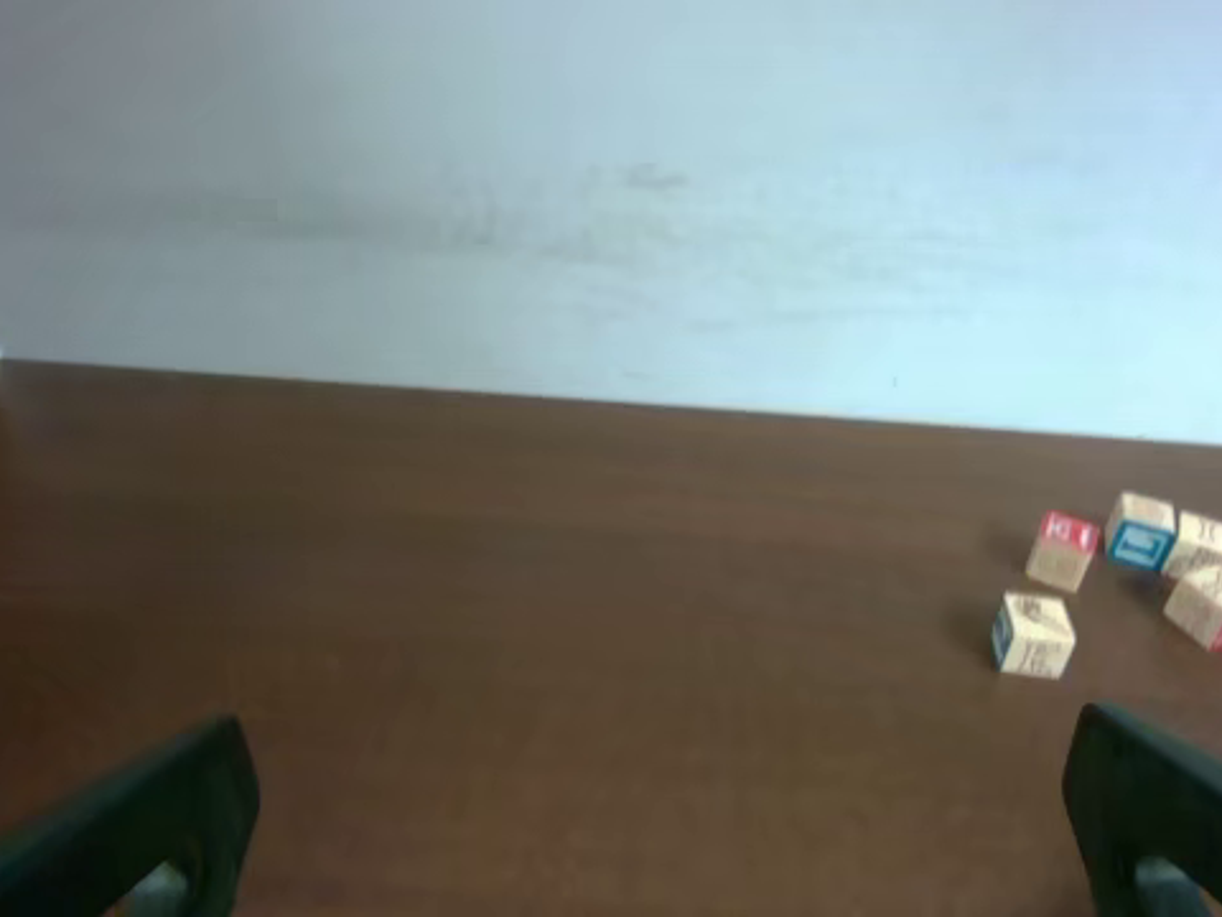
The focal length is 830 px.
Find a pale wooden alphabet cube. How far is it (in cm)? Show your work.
Position in the image: (1034, 638)
Edges: (1029, 673), (1039, 597)
Size in pixels = sqrt((1039 - 1029)^2 + (673 - 597)^2) = 77 px
Real size ≈ 3.9 cm
Depth = focal length * real size / size in pixels = 830 * 3.9 / 77 = 42.0 cm
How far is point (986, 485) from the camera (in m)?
0.573
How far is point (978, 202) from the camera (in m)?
0.538
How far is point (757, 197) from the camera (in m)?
0.545
